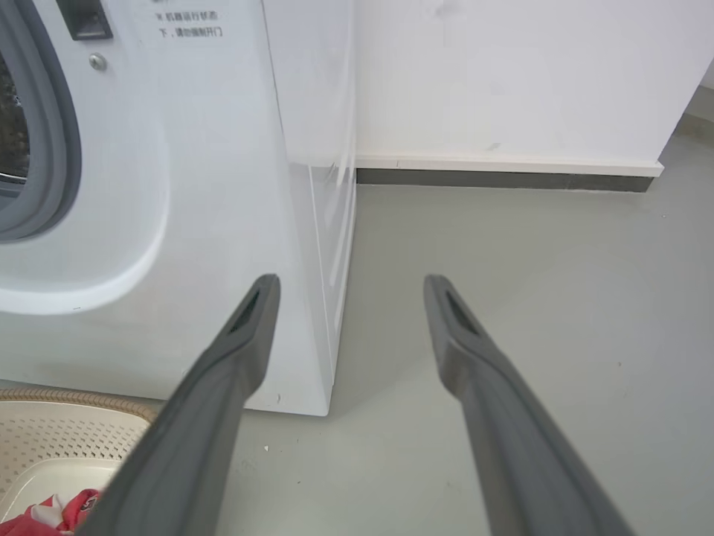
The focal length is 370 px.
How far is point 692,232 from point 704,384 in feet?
1.280

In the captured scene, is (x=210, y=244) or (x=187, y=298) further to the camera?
(x=187, y=298)

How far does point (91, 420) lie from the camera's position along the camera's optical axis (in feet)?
1.325

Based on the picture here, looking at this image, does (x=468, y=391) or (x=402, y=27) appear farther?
(x=402, y=27)

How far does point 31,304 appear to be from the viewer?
358 millimetres

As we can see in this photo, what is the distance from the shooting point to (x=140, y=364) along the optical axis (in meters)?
0.422

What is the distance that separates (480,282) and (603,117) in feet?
1.463

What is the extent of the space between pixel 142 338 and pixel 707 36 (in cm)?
103.5

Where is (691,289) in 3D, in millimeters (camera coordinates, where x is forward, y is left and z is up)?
(665, -610, -39)

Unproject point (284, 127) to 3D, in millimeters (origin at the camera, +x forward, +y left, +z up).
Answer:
(206, 41, 80)

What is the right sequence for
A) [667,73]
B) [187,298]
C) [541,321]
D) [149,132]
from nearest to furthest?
[149,132], [187,298], [541,321], [667,73]

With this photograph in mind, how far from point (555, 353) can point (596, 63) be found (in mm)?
553

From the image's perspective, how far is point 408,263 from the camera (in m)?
0.732

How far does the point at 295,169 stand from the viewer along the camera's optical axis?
237 millimetres

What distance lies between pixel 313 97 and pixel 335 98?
0.446 feet

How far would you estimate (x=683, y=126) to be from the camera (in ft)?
3.469

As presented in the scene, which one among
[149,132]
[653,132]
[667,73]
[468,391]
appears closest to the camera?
[468,391]

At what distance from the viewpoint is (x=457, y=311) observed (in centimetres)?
9.6

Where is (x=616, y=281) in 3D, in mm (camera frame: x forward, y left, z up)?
(684, -480, -25)

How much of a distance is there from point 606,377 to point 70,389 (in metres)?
0.792

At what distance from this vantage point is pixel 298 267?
280mm

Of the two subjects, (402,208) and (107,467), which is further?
(402,208)

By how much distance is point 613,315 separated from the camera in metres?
0.631
